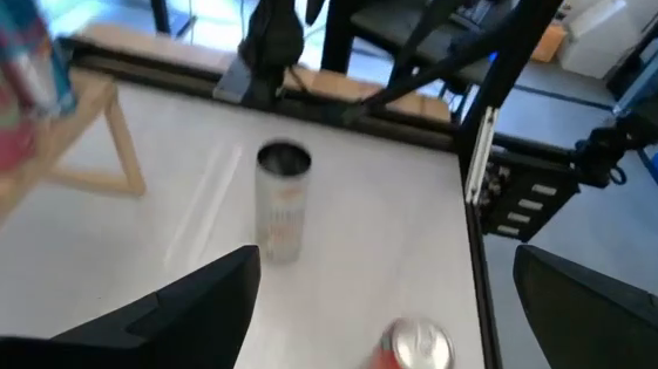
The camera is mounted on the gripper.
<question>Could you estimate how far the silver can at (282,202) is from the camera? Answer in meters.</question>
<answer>0.389 meters</answer>
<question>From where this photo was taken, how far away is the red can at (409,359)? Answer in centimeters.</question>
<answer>29.8 centimeters</answer>
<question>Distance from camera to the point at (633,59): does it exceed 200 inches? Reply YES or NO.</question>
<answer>NO</answer>
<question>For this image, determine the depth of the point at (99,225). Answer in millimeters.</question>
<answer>476 millimeters</answer>
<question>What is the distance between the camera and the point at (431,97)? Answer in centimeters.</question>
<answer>77.6 centimeters</answer>
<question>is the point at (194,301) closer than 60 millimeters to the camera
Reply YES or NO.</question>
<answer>NO</answer>
